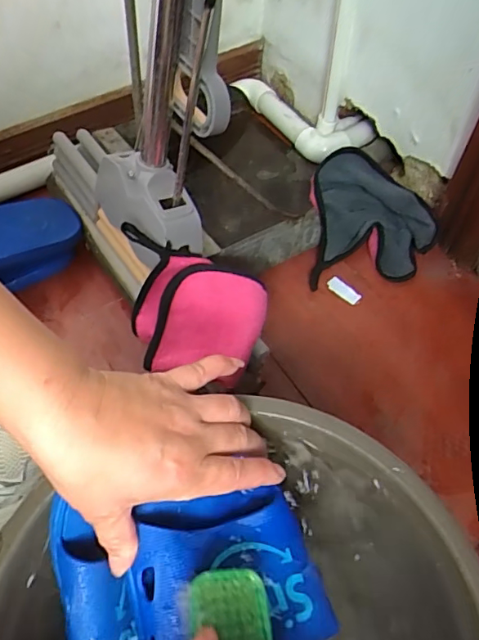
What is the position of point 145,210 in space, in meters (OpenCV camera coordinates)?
(-0.087, -0.102, 0.473)

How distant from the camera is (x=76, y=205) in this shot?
61.6 centimetres

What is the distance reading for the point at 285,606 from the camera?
0.960 ft

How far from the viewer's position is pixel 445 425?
0.520 meters

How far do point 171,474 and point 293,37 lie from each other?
26.92 inches

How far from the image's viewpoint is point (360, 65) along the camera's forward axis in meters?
0.686

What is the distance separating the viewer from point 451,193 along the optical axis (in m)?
0.598

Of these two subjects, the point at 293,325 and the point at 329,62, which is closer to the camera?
the point at 293,325

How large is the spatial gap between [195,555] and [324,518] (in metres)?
0.087

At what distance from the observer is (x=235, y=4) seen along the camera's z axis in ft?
2.317

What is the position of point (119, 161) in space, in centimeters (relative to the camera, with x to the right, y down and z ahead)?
(-11.8, -15.6, 50.0)

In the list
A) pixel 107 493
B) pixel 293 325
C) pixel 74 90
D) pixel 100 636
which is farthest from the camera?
pixel 74 90

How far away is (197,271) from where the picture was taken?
47.6cm

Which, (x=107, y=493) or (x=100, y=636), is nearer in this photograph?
(x=107, y=493)

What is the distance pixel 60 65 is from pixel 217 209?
25.8cm

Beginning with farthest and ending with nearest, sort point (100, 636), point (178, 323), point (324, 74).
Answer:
point (324, 74) → point (178, 323) → point (100, 636)

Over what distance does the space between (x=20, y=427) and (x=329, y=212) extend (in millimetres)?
454

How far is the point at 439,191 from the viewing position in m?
0.637

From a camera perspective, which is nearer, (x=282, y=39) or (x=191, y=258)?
(x=191, y=258)

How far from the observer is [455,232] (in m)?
0.620

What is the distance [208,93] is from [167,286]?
171mm

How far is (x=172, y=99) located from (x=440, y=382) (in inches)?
15.63

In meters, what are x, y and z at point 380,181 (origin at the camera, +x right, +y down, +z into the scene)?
(0.172, -0.169, 0.620)
